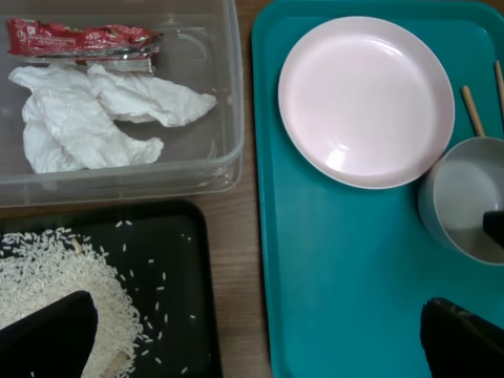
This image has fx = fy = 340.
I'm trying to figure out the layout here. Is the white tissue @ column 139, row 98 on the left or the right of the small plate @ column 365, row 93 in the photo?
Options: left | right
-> left
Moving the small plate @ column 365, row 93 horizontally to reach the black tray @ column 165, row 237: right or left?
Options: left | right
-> left
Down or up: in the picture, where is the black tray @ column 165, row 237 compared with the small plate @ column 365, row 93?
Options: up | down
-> down
